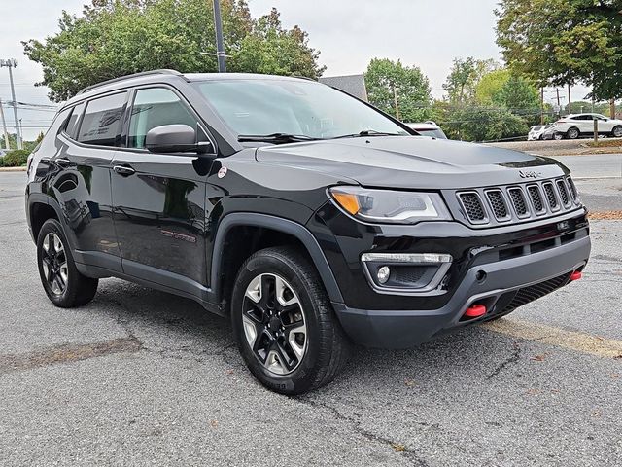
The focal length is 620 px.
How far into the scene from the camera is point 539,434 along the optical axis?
9.18 ft

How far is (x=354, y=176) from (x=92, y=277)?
2.76 metres

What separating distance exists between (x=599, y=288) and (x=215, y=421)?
3612 mm

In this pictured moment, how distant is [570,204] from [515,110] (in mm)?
70836

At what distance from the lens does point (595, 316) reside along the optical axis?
4.42 meters

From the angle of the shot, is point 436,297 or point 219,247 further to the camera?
point 219,247

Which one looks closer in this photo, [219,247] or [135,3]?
[219,247]

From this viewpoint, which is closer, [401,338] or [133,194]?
[401,338]

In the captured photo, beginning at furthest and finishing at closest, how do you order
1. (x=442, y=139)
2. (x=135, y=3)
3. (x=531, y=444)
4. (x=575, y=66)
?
(x=135, y=3), (x=575, y=66), (x=442, y=139), (x=531, y=444)

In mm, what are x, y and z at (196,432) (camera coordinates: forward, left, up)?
(2939, 543, -946)

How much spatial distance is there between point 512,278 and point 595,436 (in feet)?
2.55

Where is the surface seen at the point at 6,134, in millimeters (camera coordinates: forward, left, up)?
(76625, 37797, 12237)

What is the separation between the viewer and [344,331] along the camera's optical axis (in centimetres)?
311

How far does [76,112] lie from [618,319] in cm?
454

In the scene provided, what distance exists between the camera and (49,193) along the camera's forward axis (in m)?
5.14

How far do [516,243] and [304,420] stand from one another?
134 centimetres

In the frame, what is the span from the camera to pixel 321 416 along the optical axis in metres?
3.06

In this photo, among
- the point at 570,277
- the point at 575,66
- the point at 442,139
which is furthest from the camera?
the point at 575,66

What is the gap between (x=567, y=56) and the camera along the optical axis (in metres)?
26.0

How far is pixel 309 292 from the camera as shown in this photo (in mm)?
3072

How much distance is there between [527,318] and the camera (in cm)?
446

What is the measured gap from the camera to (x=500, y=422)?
292 cm

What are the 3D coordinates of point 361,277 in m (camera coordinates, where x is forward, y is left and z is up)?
(2.90, -0.23, -0.21)
